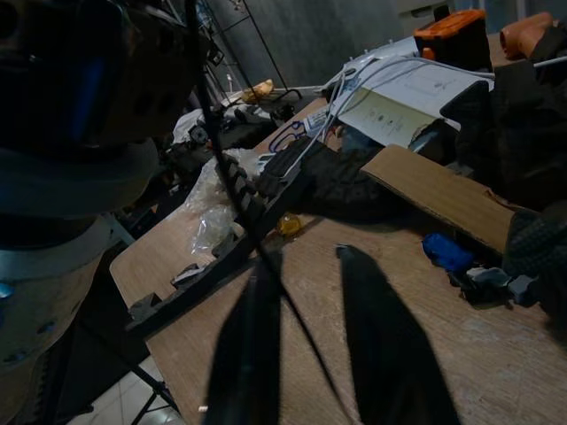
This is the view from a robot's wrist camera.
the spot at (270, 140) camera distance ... 0.659 m
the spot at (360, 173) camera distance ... 0.352 m
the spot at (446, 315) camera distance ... 0.239 m
